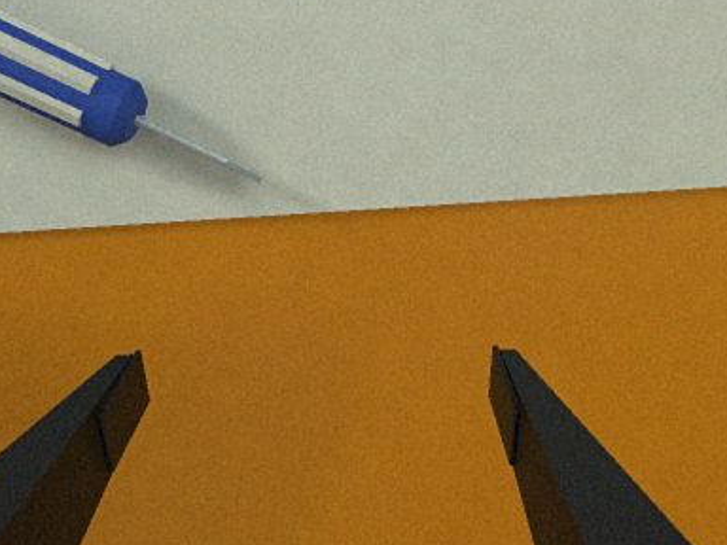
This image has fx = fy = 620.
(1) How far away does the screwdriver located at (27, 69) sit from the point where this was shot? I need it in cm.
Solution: 14.5
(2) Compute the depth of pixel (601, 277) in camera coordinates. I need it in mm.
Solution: 190
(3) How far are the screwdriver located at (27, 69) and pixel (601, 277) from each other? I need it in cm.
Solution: 16.7
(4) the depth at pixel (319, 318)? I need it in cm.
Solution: 19.6
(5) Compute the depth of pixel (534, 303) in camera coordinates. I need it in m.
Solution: 0.194
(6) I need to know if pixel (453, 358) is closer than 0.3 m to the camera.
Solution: yes
